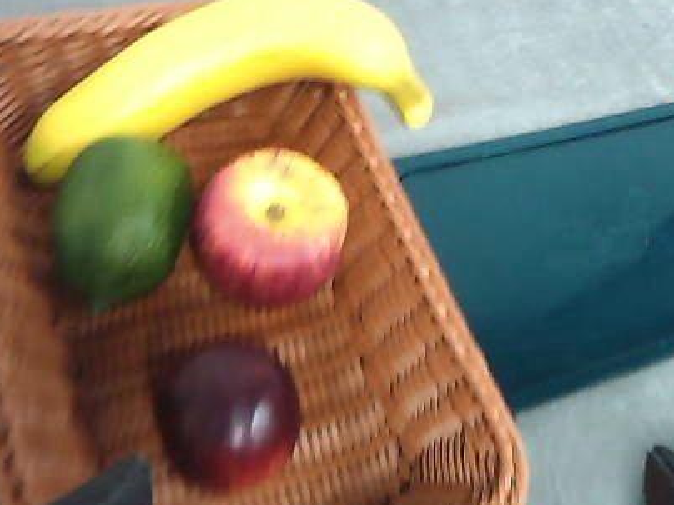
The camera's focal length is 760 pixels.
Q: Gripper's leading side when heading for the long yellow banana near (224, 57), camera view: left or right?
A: left
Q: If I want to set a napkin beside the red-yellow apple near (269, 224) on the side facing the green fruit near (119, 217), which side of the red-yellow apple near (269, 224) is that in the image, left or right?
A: left
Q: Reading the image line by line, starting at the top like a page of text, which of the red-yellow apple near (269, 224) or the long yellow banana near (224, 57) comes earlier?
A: the long yellow banana
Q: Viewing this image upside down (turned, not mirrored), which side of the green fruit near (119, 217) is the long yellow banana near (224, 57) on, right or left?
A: left
